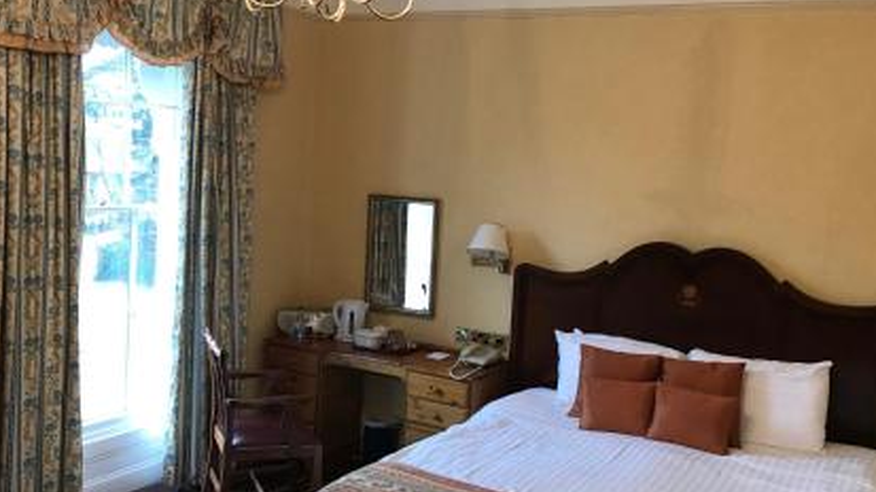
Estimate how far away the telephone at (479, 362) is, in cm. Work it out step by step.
Edges: (451, 377), (500, 348)
Real size across the line of sight ≈ 30.2 cm
Size in pixels = √((500 − 451)² + (377 − 348)²) = 57 px
Focal length ≈ 800 px
Distance from the camera = focal length × real size ÷ size in pixels = 800 × 30.2 ÷ 57 = 423.9 cm
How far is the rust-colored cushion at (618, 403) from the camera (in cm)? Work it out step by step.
Edges: (581, 403), (653, 410)
Real size across the line of sight ≈ 32.6 cm
Size in pixels = √((653 − 581)² + (410 − 403)²) = 72 px
Distance from the camera = focal length × real size ÷ size in pixels = 800 × 32.6 ÷ 72 = 362.2 cm
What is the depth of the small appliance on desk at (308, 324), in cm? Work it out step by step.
Edges: (275, 322), (334, 322)
Real size across the line of sight ≈ 34.4 cm
Size in pixels = 334 − 275 = 59 px
Distance from the camera = focal length × real size ÷ size in pixels = 800 × 34.4 ÷ 59 = 466.4 cm
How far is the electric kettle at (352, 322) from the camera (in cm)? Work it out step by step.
Edges: (350, 298), (350, 341)
Real size across the line of sight ≈ 25.1 cm
Size in pixels = 341 − 298 = 43 px
Distance from the camera = focal length × real size ÷ size in pixels = 800 × 25.1 ÷ 43 = 467.0 cm
